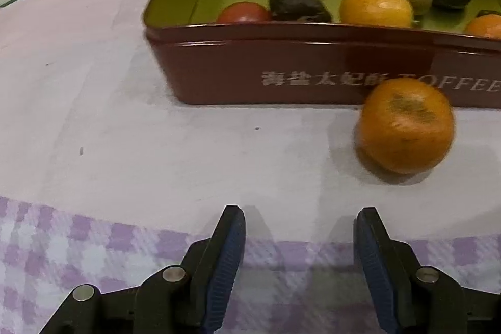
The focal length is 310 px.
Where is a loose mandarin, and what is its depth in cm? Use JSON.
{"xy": [405, 125], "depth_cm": 11.4}
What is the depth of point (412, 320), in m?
0.062
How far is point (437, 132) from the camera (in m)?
0.114
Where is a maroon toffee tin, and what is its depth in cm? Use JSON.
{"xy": [348, 73], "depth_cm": 13.3}
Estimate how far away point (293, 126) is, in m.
0.148
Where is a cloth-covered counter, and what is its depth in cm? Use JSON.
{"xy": [43, 104], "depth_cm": 15.4}
